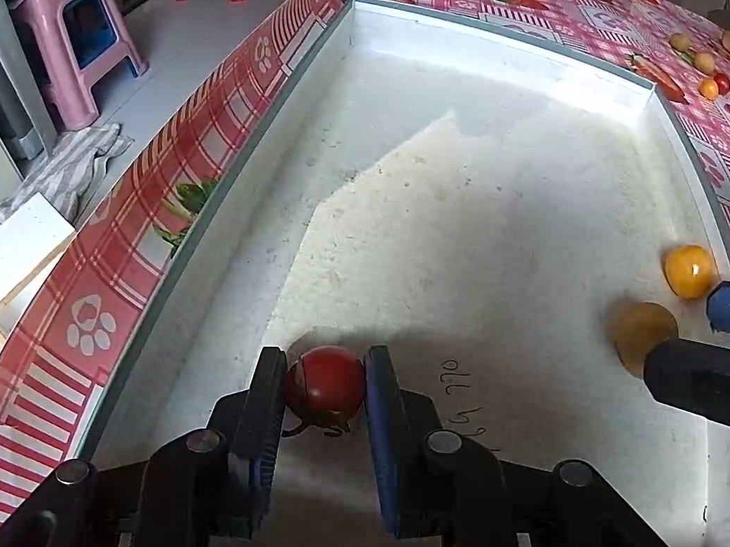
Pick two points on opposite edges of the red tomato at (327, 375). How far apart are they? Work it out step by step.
Real size ≈ 2.3 cm
Endpoints: (312, 426), (337, 346)
Size in pixels = sqrt((337 - 312)^2 + (426 - 346)^2) = 84 px
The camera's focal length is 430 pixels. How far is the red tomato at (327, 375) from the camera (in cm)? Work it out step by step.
Distance = focal length * real size / size in pixels = 430 * 2.3 / 84 = 11.8 cm
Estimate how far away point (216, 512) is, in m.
0.067
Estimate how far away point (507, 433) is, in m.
0.117
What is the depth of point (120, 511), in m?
0.064
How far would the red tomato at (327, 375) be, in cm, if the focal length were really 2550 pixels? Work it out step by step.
Distance = focal length * real size / size in pixels = 2550 * 2.3 / 84 = 69.8 cm
